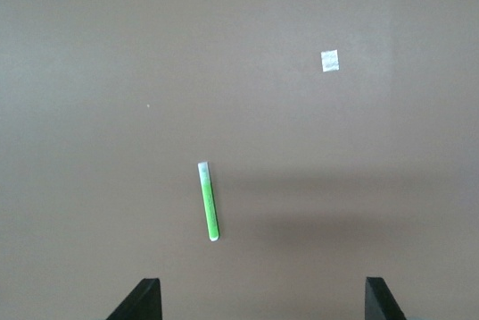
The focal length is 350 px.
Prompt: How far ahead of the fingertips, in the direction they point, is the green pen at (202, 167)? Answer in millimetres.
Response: 403 mm

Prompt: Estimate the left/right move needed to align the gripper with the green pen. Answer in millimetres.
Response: left: 125 mm

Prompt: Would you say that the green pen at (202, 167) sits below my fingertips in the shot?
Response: no

